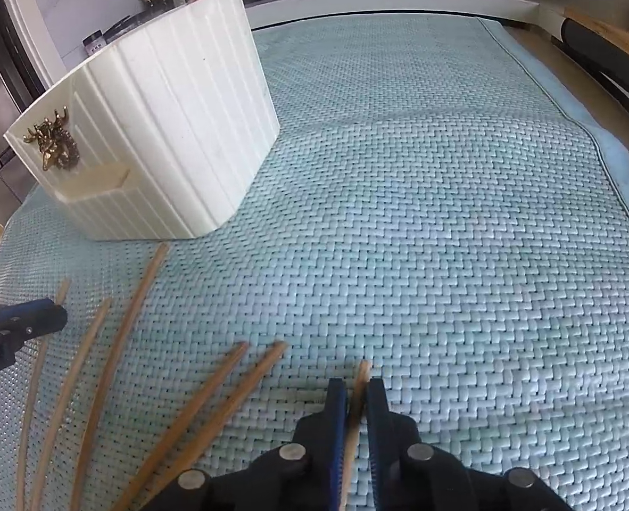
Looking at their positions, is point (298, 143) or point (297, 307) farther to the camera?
point (298, 143)

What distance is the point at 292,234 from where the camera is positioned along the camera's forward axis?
17.8 centimetres

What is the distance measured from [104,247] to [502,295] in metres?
0.27

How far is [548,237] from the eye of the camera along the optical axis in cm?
14.5

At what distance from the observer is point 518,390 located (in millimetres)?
105

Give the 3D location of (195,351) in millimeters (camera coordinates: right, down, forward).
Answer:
(-59, 45, 148)

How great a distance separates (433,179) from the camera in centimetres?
18.6

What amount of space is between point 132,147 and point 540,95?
34.0 cm

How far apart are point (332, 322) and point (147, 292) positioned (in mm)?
115

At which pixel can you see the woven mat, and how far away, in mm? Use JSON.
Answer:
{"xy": [466, 199], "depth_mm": 170}

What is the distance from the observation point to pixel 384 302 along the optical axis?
0.470ft

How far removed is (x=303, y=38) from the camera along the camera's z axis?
1.376 feet

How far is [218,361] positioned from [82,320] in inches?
4.93

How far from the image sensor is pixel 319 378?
0.13m

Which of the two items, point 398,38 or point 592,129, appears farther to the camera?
point 398,38

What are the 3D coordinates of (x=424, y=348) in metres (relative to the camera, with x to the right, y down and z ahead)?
(0.046, 0.038, 0.126)

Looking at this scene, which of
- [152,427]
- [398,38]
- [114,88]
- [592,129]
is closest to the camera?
[114,88]

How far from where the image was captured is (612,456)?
2.86 inches
